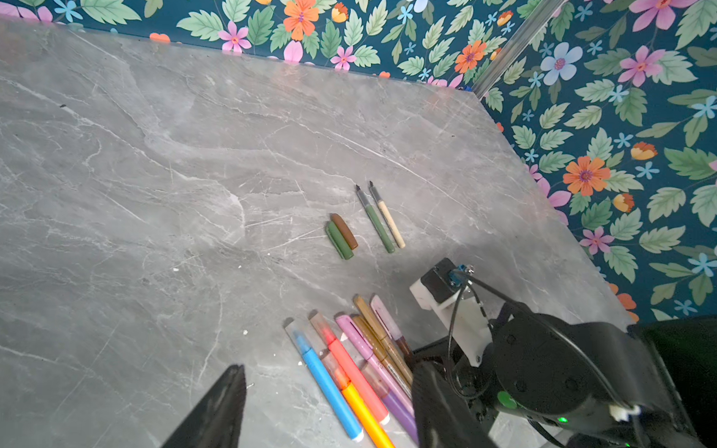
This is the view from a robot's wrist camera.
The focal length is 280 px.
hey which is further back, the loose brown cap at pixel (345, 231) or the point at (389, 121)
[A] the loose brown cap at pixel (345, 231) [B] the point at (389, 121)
[B]
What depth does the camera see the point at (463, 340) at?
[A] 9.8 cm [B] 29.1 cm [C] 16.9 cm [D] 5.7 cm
[B]
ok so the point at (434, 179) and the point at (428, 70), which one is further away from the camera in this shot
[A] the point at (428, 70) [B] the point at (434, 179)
[A]
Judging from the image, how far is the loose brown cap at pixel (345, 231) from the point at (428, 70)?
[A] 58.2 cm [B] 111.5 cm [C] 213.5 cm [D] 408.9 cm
[A]
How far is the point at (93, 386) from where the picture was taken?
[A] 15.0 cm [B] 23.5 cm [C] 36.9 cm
[B]
